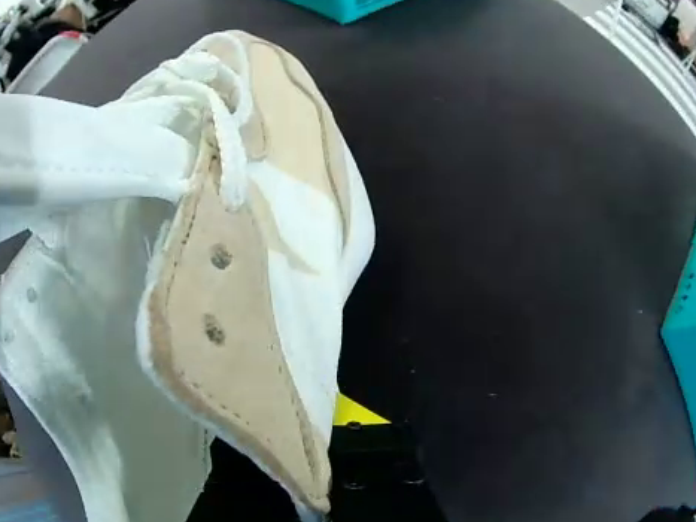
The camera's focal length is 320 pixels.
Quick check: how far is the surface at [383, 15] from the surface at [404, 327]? 311 millimetres
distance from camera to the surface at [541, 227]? 192 millimetres
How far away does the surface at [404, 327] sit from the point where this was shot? 188 millimetres
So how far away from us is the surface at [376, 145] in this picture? 219 millimetres
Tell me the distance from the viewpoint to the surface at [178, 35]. 301 millimetres
